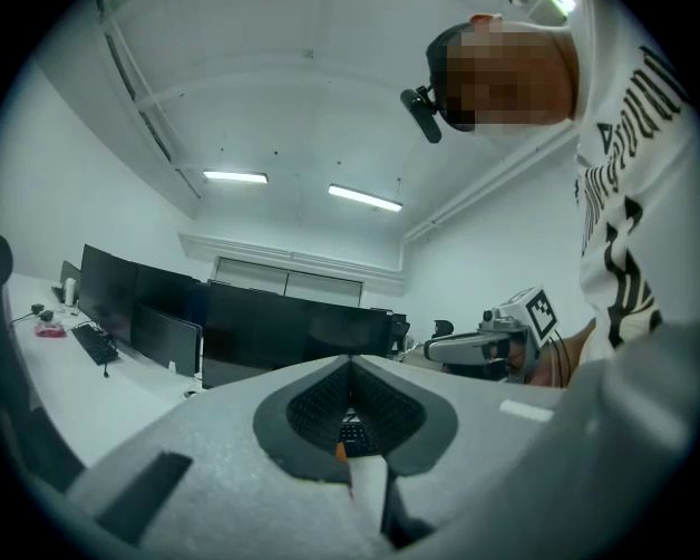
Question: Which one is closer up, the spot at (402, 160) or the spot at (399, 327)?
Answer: the spot at (402, 160)

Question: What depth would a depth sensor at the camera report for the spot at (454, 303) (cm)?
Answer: 255 cm

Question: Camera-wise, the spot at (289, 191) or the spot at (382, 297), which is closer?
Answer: the spot at (289, 191)

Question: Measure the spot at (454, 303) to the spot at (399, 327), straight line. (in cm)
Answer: 106 cm

